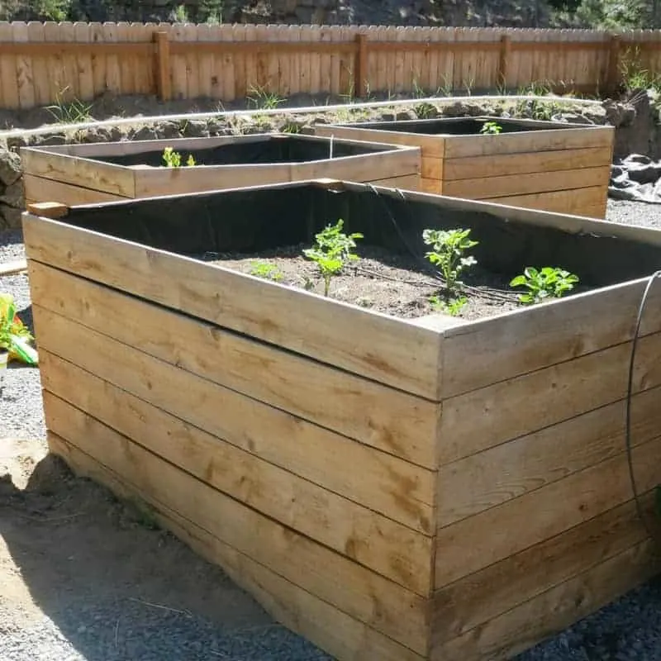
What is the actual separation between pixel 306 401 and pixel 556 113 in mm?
12352

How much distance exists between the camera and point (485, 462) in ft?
8.11

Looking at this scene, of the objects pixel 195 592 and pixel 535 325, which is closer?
pixel 535 325

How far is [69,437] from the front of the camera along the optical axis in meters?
3.92

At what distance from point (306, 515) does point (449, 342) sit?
0.83 meters

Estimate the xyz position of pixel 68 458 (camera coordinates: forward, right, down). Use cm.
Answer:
(397, -116, 57)

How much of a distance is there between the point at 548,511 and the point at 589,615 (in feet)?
1.73

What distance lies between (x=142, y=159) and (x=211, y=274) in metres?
4.44

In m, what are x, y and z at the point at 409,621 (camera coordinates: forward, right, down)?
(2.50, 0.22, 0.81)

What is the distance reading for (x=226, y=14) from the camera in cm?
2180

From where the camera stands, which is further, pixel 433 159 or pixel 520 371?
pixel 433 159

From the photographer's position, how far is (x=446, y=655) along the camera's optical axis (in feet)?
8.30

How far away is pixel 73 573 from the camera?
10.5 ft

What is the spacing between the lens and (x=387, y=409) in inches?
95.9

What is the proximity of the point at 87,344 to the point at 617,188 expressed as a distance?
1002 centimetres

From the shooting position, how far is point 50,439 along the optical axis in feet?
13.4

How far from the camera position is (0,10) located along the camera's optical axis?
19016 mm

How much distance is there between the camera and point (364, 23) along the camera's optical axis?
2366 centimetres

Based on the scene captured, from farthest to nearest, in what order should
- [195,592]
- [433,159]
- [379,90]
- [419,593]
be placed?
1. [379,90]
2. [433,159]
3. [195,592]
4. [419,593]

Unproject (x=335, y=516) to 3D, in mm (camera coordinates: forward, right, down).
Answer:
(2676, 14, 558)

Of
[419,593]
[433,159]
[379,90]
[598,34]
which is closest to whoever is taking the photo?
[419,593]

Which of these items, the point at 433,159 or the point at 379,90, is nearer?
the point at 433,159

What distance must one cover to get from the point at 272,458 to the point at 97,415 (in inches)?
44.5
